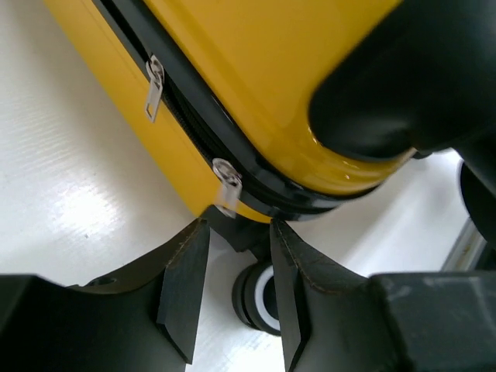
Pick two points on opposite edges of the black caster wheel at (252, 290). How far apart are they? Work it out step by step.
Actual span ≈ 4.7 cm
Edge pixels: (250, 266), (257, 329)
Span in pixels = √((257 - 250)² + (329 - 266)²) = 63 px
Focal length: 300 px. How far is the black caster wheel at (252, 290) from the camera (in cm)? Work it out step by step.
Depth = focal length × actual span / span in pixels = 300 × 4.7 / 63 = 22.4 cm
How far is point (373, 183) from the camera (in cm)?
14.2
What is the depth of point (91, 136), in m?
0.242
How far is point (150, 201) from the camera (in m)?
0.243
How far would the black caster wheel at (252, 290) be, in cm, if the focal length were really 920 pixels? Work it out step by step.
Depth = focal length × actual span / span in pixels = 920 × 4.7 / 63 = 68.6 cm
